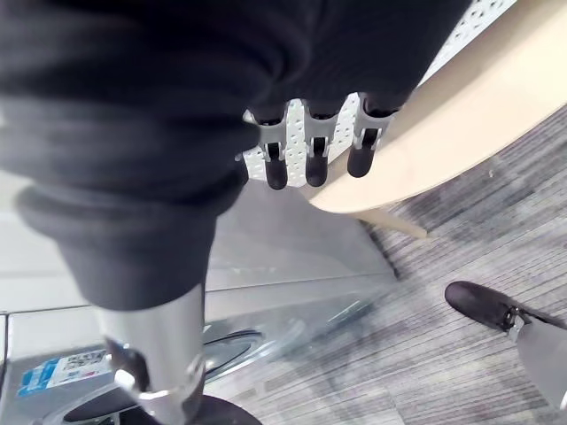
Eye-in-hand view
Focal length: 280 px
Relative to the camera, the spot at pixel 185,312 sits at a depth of 78 mm.
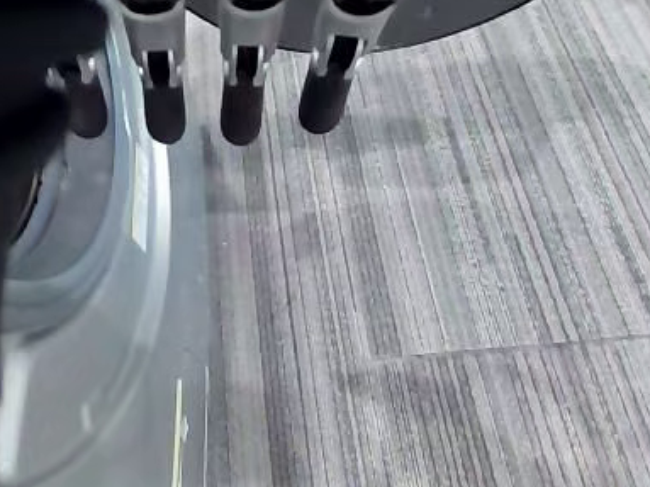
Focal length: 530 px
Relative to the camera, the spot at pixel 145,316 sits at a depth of 339 mm.
